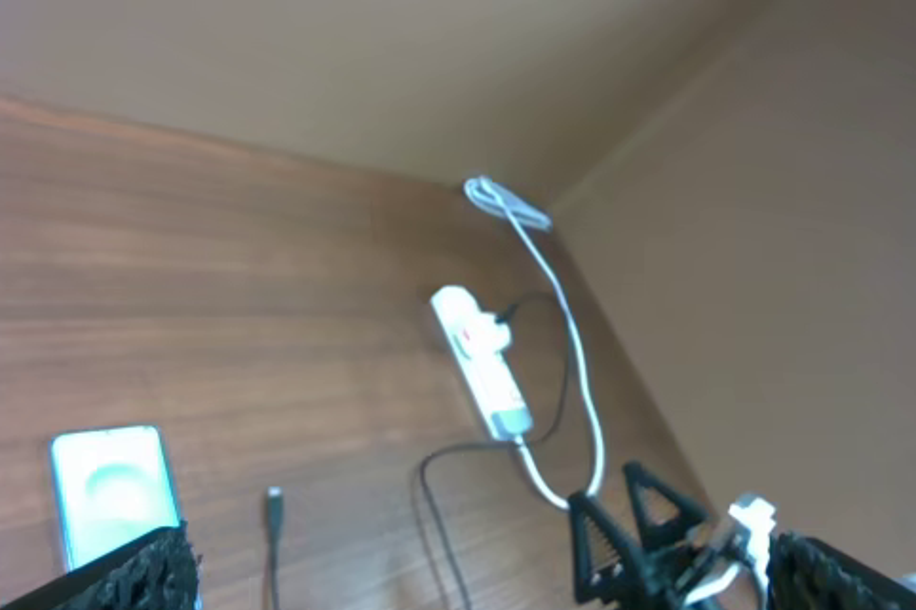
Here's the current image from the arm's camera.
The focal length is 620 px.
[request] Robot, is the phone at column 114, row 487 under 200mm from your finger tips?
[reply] no
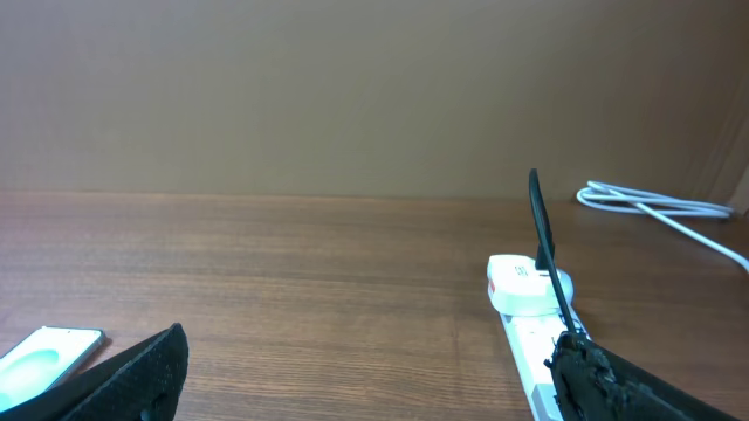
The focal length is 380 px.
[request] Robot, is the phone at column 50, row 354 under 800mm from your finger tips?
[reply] yes
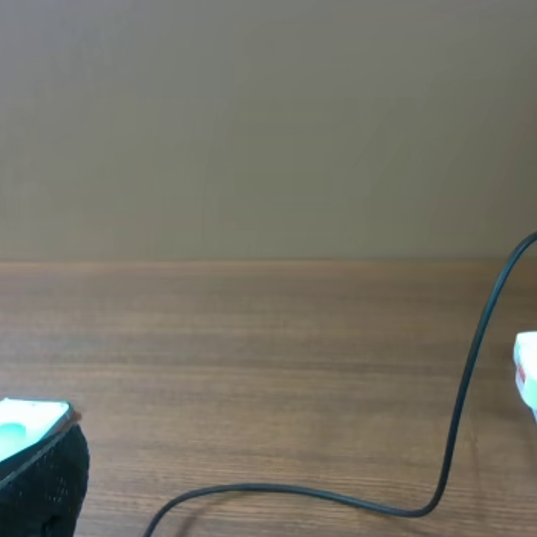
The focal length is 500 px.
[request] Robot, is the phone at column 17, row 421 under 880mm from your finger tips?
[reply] yes
